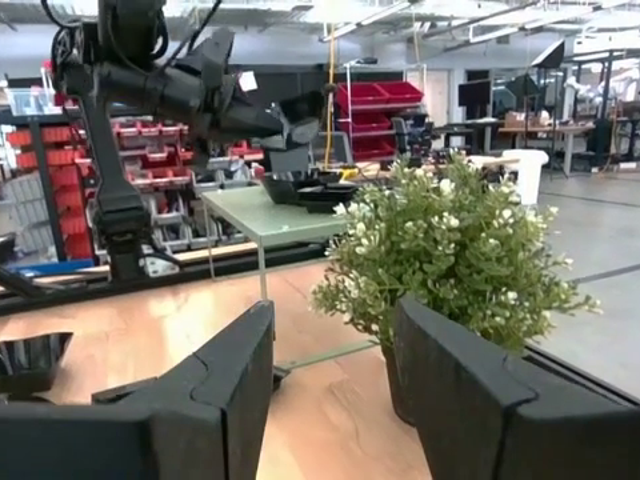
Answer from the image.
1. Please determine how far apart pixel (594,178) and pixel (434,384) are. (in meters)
5.96
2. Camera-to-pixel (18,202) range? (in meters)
2.35
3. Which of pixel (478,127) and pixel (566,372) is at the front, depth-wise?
pixel (566,372)
